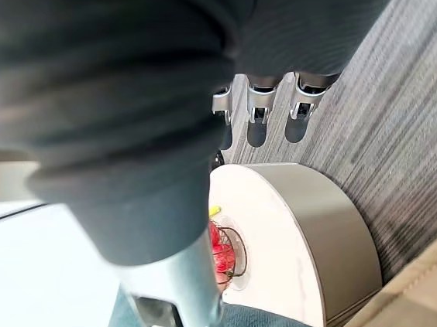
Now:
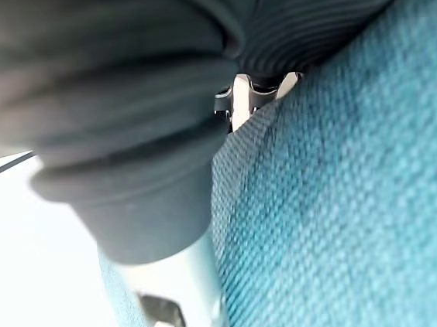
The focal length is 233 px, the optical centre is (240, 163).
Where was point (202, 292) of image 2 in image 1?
moved
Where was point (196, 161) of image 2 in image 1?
on the gripper
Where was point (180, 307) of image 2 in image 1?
moved
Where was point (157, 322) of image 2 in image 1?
on the gripper
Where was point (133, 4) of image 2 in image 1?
on the gripper
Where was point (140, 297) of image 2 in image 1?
on the gripper
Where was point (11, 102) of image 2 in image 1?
on the gripper
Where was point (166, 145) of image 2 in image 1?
on the gripper
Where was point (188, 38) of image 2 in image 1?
on the gripper
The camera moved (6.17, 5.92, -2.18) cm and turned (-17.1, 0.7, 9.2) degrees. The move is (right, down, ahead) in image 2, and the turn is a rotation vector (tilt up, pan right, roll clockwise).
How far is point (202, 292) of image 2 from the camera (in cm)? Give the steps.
Match in image 1: it moved, so can't triangulate
Estimated depth ≈ 6.6 cm
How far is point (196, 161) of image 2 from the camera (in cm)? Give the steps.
Match in image 1: it moves with the camera, so can't triangulate
Estimated depth ≈ 5.1 cm
